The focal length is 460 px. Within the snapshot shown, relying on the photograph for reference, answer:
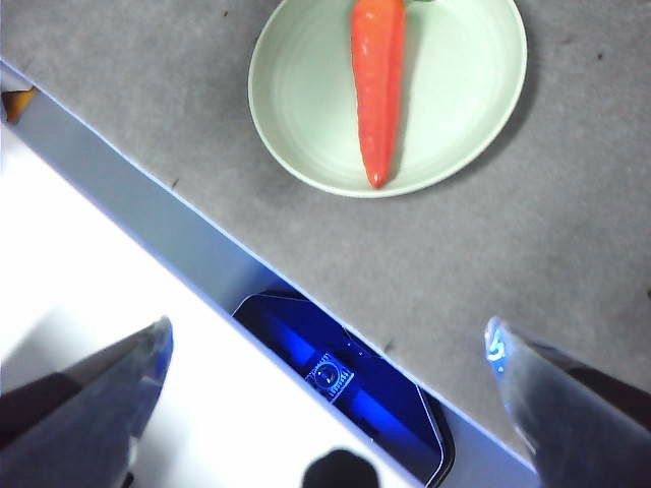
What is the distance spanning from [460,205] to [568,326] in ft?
0.335

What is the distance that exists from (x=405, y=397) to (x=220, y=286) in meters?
0.535

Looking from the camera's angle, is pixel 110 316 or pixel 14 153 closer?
pixel 110 316

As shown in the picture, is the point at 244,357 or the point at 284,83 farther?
the point at 284,83

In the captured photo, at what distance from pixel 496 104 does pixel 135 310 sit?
0.310 meters

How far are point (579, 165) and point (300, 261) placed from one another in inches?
7.89

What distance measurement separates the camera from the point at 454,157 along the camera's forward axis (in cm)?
31.4

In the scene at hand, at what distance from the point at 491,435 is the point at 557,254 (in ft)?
0.398

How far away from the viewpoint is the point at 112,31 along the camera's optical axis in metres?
0.430

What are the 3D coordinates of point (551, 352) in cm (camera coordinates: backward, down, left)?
(-11.1, 2.6, -5.2)

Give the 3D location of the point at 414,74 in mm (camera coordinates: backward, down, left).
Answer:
(-346, -126, -61)

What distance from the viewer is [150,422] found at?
1.145 ft

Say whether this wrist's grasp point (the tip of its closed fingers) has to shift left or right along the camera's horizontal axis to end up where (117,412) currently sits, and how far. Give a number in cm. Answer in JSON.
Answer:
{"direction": "left", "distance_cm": 4.7}

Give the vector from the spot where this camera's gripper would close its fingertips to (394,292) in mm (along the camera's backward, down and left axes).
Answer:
(-183, 9, -42)

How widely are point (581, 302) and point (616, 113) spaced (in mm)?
129

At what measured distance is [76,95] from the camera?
1.387ft

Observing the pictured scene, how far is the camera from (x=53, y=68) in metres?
0.437

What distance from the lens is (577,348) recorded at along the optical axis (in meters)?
0.282

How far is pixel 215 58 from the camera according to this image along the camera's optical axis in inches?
15.57

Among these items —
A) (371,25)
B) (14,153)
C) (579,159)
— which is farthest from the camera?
(14,153)

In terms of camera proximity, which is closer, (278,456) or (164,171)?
(278,456)

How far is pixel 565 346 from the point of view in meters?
0.284

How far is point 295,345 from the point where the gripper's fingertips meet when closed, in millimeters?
825

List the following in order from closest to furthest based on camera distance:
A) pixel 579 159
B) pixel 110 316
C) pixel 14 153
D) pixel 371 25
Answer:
pixel 579 159 → pixel 371 25 → pixel 110 316 → pixel 14 153

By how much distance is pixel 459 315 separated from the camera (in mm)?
303

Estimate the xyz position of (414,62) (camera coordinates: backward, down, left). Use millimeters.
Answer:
(-348, -136, -61)

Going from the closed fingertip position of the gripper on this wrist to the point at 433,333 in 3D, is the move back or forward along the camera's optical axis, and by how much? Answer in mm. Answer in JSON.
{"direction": "forward", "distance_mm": 171}
